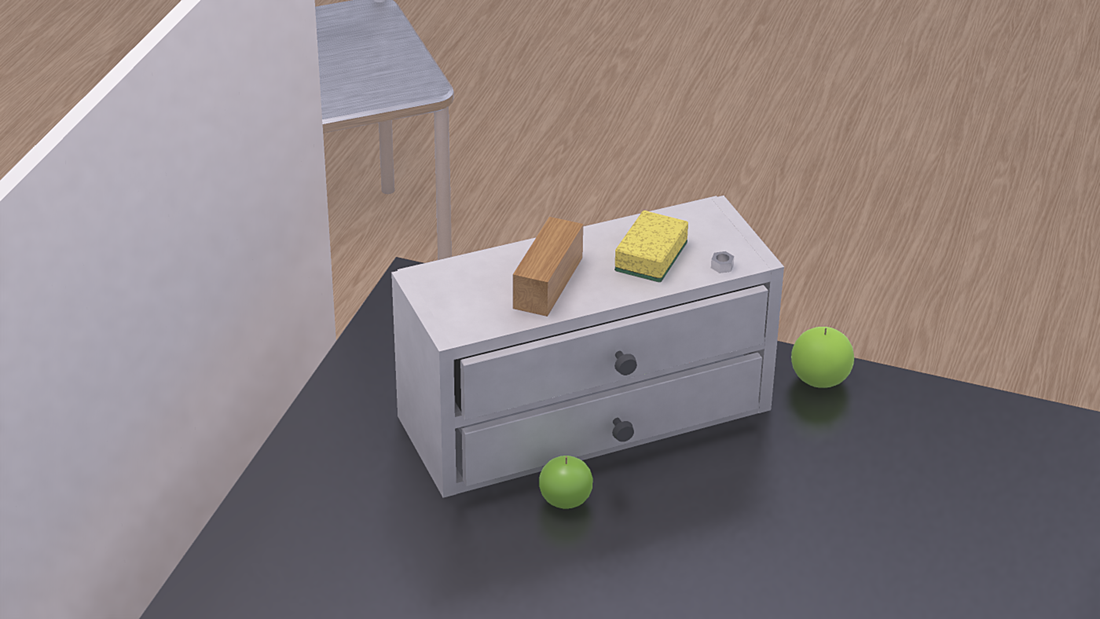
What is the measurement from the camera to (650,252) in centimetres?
265.8

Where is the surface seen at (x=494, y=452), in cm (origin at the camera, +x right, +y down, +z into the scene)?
(-6.8, 17.6, 266.5)

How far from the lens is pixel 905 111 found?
4.889 metres

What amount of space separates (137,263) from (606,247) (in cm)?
58.0

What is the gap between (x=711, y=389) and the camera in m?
2.750

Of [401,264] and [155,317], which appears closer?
[155,317]

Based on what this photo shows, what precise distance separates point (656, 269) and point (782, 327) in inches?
64.11

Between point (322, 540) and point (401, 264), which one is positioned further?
point (401, 264)

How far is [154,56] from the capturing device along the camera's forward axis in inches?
98.23

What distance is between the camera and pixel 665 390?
2.720 metres

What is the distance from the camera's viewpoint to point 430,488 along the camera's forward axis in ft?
8.869

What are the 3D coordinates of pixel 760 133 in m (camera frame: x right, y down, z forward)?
(0.466, -0.388, 4.807)

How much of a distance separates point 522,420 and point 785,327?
5.487 ft

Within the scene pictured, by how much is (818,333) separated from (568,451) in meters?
0.380

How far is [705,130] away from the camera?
481.5 centimetres

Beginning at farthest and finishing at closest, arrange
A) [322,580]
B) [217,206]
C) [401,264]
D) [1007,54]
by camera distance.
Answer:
[1007,54] > [401,264] > [217,206] > [322,580]

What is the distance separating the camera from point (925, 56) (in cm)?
508.0
